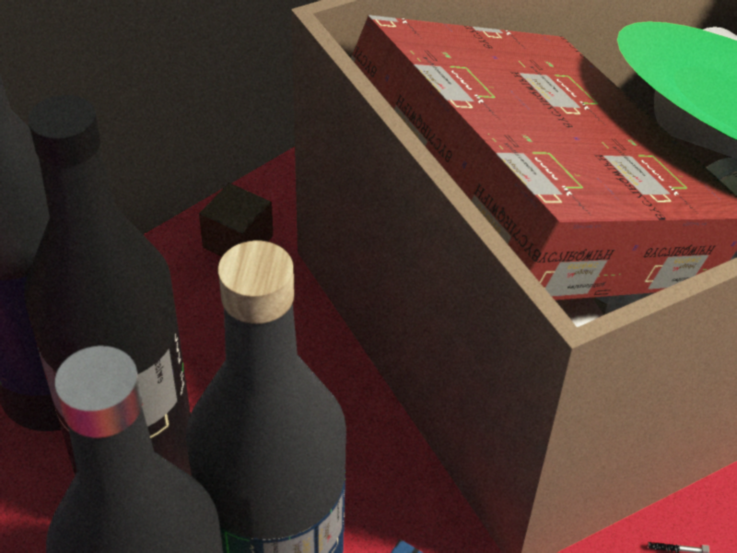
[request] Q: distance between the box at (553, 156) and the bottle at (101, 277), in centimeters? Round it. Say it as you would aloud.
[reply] Twenty-six centimetres
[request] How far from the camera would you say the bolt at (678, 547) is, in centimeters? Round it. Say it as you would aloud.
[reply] Seventy-three centimetres
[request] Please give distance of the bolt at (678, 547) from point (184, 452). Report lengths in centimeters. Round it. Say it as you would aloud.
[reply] Thirty-one centimetres
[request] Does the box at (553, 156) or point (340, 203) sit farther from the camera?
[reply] Point (340, 203)
